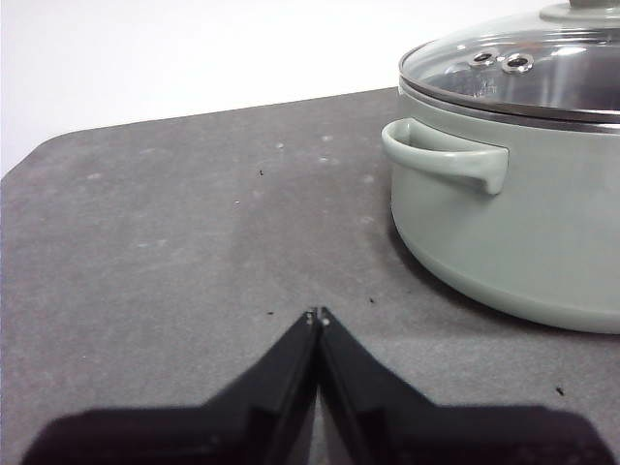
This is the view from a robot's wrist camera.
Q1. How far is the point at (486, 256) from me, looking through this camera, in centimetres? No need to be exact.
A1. 26 cm

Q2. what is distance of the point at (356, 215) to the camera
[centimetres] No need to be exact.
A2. 42 cm

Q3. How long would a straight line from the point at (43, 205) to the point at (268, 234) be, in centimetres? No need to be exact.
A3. 29 cm

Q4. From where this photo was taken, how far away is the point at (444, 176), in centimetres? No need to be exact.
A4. 25 cm

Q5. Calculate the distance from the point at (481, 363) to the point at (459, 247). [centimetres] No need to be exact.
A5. 7 cm

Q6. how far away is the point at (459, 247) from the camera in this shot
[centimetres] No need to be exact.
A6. 27 cm

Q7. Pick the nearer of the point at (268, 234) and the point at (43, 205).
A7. The point at (268, 234)

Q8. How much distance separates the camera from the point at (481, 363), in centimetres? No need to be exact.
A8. 26 cm

